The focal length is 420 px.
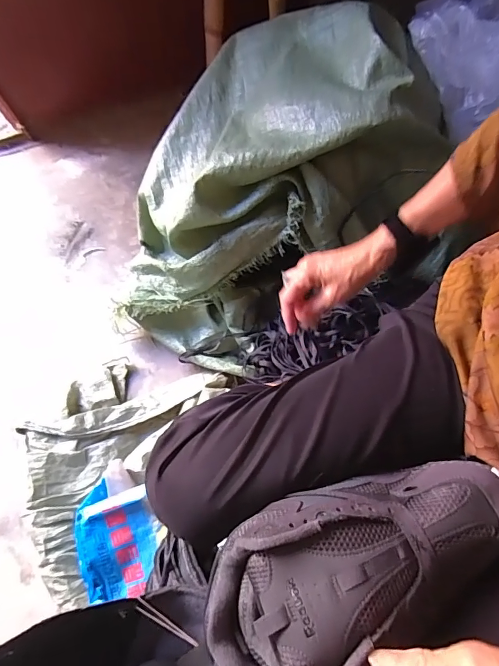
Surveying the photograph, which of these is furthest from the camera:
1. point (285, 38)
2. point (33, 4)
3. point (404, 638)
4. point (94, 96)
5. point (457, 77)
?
point (94, 96)

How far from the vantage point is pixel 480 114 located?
2.164ft

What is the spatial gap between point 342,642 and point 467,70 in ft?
2.482

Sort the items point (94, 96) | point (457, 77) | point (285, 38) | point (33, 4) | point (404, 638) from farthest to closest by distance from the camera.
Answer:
point (94, 96) → point (33, 4) → point (285, 38) → point (457, 77) → point (404, 638)

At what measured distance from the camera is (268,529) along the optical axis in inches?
10.96

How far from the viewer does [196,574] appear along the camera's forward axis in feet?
1.415

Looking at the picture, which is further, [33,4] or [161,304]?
[33,4]

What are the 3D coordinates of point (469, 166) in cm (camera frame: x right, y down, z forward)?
(21.4, -16.1, 40.3)

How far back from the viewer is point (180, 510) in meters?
0.329

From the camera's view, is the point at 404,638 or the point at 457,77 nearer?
the point at 404,638

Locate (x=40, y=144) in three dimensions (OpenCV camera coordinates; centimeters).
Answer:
(-51.2, -46.2, 112.6)

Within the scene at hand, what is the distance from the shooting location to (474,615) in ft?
0.933

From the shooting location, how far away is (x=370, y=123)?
61.5 centimetres

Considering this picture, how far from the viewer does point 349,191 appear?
0.697 metres

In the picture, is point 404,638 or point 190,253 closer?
point 404,638

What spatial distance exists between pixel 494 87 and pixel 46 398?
924 millimetres

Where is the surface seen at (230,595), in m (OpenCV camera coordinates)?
(-0.013, 0.187, 0.288)

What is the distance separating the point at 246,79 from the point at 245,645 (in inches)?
32.72

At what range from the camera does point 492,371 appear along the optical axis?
0.314 meters

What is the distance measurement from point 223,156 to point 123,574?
2.026ft

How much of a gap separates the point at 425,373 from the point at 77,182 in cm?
100.2

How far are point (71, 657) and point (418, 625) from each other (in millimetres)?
273

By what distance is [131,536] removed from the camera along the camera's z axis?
57.1 centimetres
